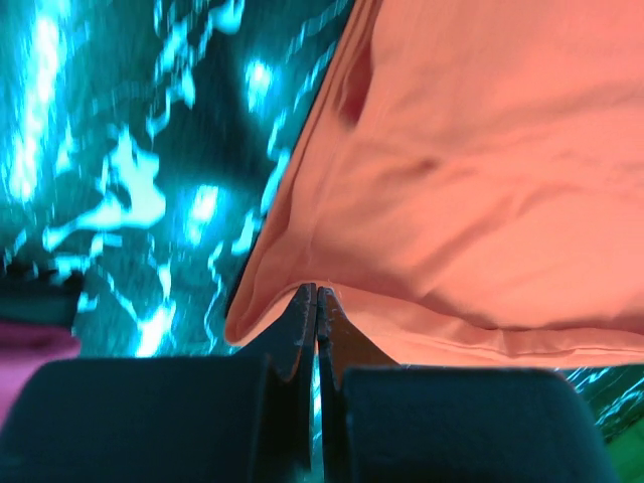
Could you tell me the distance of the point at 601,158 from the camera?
208 millimetres

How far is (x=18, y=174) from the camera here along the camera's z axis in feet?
0.45

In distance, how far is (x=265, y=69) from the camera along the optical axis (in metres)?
0.14

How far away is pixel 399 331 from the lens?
227 mm

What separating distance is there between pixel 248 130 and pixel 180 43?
3.7 cm

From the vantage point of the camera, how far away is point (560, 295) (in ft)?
0.94

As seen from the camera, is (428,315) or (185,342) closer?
(185,342)

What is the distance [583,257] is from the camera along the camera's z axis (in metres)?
0.27

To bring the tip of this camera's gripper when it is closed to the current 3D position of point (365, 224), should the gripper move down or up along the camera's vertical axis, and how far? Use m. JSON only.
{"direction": "up", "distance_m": 0.029}

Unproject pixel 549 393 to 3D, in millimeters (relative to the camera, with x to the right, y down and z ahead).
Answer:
(19, 13, 33)

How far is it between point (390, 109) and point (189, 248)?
105mm

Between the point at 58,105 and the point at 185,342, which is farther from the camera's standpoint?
the point at 185,342

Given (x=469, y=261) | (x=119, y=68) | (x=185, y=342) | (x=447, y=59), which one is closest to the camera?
(x=119, y=68)

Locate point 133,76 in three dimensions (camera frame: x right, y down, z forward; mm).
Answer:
(-64, -56, 130)

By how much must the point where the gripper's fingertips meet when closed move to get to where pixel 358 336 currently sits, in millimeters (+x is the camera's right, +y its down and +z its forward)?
(10, 3, -55)

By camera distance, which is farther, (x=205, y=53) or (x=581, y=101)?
(x=581, y=101)

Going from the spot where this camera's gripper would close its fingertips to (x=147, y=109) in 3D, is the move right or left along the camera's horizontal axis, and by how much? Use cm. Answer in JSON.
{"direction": "left", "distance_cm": 6.0}

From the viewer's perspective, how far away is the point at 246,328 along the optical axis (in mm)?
196

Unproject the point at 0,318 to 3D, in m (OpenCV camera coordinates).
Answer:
(-0.124, 0.028, 0.149)

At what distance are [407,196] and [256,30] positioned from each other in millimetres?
96

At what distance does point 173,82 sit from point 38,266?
9.4 cm

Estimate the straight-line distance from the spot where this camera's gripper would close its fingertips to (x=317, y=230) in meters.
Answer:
0.04

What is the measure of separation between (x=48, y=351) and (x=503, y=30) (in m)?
0.22

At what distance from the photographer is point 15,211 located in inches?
5.64

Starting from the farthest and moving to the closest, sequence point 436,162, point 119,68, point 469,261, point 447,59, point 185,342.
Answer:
point 469,261 → point 185,342 → point 436,162 → point 447,59 → point 119,68

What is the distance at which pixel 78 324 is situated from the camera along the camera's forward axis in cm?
18.0

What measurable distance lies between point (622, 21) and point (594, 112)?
0.04m
